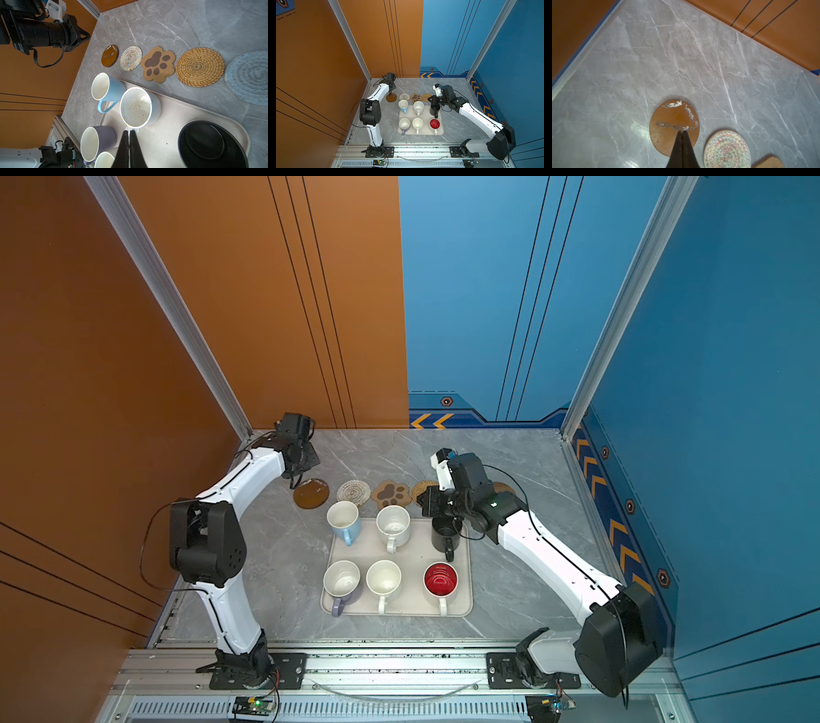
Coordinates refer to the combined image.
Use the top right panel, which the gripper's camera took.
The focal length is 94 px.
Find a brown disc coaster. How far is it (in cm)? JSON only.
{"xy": [674, 116], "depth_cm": 21.0}
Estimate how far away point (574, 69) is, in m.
0.22
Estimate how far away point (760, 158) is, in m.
0.22
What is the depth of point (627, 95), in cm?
22.0
